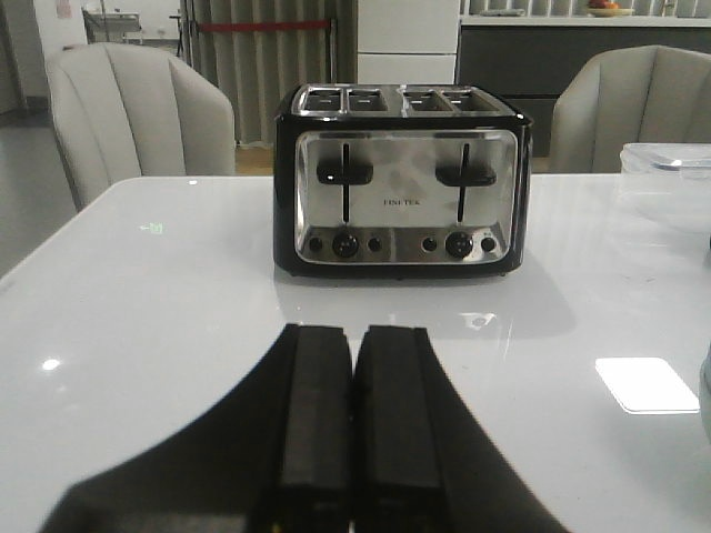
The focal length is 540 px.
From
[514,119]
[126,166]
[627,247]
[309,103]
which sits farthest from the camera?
[126,166]

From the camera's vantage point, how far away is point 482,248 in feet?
1.821

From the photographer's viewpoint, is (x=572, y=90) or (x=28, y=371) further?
(x=572, y=90)

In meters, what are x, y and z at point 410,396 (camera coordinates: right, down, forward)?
(0.009, 0.026, 0.091)

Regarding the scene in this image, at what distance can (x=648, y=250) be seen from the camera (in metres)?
0.665

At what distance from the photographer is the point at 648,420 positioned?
1.285ft

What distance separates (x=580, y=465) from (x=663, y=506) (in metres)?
0.049

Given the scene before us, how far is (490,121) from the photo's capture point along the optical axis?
0.512 meters

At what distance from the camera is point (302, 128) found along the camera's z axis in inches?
20.03

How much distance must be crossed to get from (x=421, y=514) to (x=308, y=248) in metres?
0.485

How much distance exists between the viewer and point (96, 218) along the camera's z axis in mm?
737

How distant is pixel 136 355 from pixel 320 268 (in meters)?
0.191

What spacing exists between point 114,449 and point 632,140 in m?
1.749

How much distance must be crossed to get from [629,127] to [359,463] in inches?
73.49

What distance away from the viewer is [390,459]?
0.250 feet

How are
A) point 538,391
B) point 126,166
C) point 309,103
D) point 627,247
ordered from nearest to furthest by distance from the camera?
1. point 538,391
2. point 309,103
3. point 627,247
4. point 126,166

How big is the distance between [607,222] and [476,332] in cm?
36.4

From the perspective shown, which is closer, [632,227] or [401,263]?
[401,263]

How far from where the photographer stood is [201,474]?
67mm

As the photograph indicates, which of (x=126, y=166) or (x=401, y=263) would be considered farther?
(x=126, y=166)

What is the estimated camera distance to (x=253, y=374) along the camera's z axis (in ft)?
0.310

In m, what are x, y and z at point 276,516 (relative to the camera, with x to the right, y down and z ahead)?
(-0.010, 0.035, 0.070)

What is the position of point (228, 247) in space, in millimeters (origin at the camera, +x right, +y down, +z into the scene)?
(-154, 6, 656)
